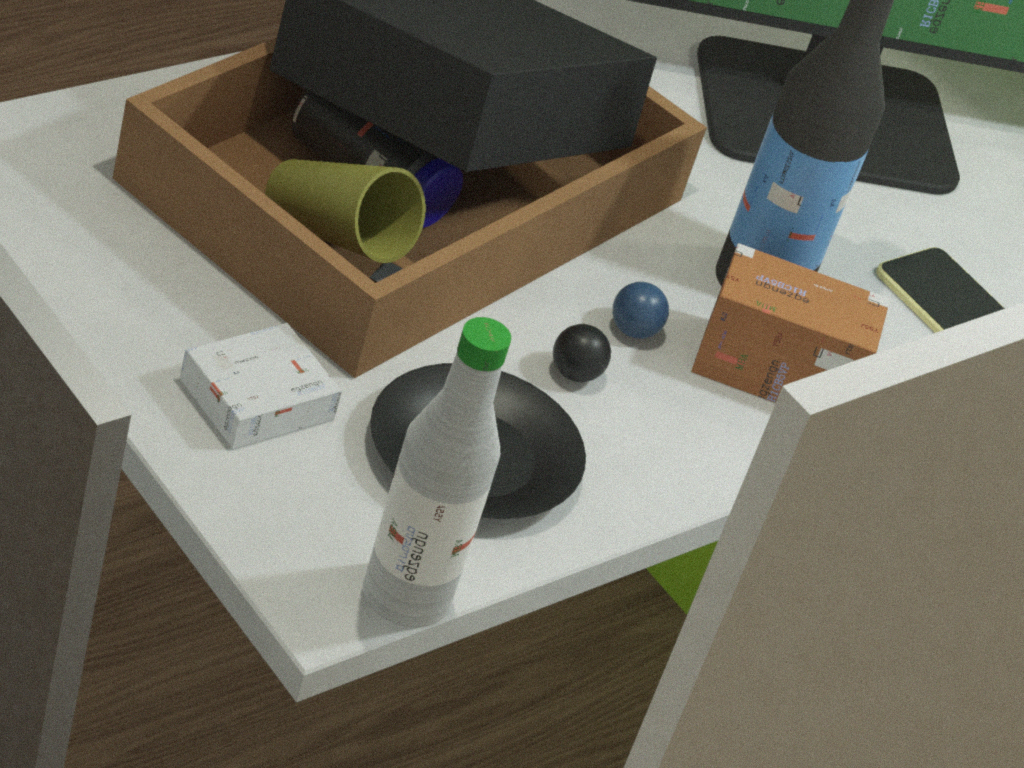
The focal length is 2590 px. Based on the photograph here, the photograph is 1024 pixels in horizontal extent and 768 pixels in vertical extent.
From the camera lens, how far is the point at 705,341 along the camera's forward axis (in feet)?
6.279

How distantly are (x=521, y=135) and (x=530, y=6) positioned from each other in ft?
0.589

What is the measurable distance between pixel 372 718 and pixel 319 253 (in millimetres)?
1062

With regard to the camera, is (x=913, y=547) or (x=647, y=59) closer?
(x=913, y=547)

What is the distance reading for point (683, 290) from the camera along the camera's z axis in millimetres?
2006

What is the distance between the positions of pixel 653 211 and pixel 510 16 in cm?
19.8

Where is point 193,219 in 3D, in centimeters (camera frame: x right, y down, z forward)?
(-23.3, -12.0, 189.5)

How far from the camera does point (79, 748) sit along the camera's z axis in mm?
2656

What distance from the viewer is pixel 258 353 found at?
5.889 ft

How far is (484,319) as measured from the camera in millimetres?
1560

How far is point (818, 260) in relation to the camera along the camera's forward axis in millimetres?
1992

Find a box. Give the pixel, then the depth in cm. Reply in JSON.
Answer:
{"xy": [785, 325], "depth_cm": 188.6}

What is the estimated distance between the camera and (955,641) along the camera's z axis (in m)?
1.460

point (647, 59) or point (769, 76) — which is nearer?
point (647, 59)

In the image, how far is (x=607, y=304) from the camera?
197.1cm

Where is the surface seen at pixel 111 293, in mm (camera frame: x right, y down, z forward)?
(-285, -64, 1847)

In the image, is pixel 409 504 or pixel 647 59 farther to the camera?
pixel 647 59

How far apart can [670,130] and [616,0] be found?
0.274 metres
